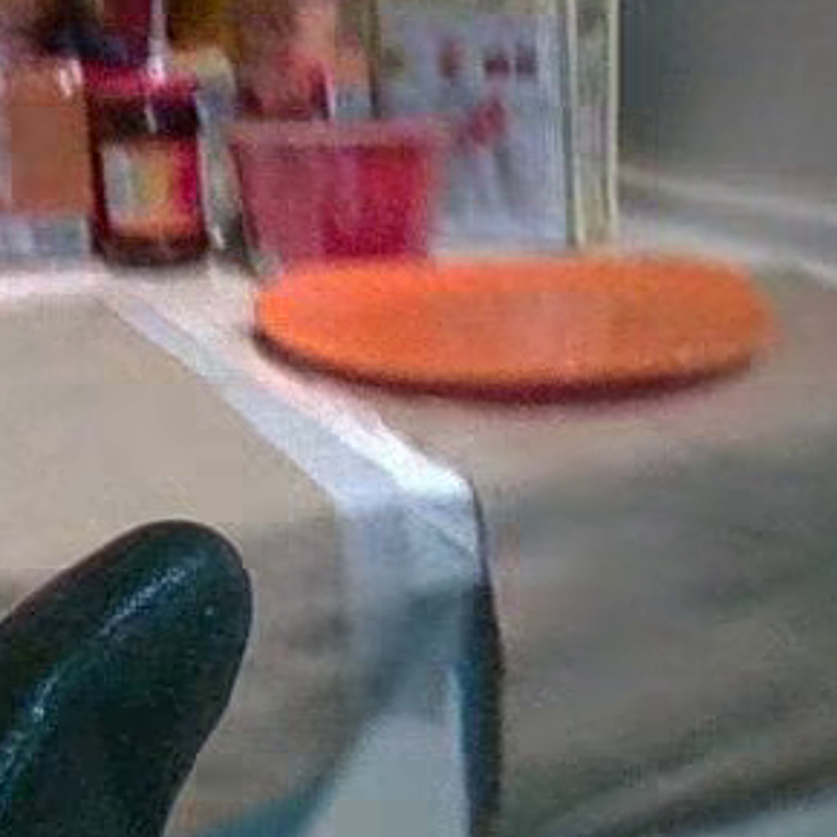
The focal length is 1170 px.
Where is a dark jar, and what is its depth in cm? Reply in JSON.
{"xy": [142, 111], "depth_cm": 62.6}
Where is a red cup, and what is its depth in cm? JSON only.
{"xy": [330, 189], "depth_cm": 60.9}
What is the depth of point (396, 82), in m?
0.71
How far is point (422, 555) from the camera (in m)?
0.36
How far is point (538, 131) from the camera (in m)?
0.69
